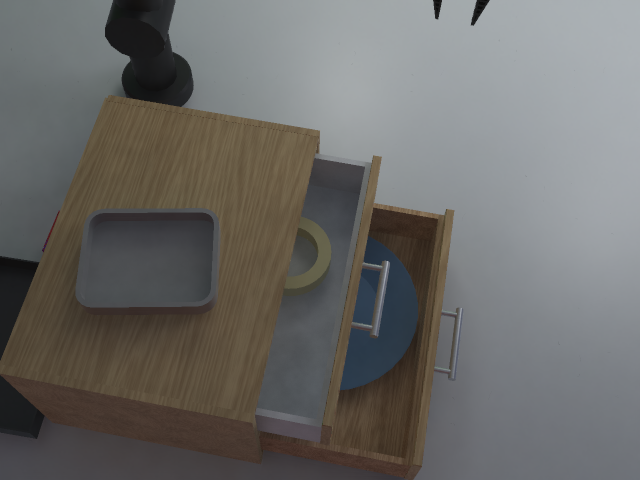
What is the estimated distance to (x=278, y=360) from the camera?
3.312 ft

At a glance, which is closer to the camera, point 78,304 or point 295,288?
point 78,304

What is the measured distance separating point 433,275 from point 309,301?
0.186 meters

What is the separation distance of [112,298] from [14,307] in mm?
306

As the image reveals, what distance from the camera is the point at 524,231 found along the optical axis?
4.067 ft

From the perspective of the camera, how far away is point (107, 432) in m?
1.070

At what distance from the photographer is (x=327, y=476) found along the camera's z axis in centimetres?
105.8

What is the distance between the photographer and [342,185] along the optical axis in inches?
44.00

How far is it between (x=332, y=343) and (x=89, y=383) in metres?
0.285

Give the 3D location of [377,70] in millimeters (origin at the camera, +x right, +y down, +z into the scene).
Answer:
(102, -299, 1383)

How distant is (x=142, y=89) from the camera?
130.9 cm

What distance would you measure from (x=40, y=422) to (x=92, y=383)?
0.244 metres

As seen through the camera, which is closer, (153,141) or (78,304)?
(78,304)

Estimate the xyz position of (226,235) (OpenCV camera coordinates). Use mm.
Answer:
(-117, -6, 978)

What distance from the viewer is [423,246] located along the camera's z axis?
1208 mm

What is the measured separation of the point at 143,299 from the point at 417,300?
1.397 feet

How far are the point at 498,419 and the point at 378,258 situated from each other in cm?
28.8

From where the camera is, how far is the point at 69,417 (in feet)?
3.380

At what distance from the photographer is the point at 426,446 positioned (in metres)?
1.079

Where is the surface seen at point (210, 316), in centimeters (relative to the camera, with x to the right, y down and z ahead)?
(-13.0, 9.1, 92.7)
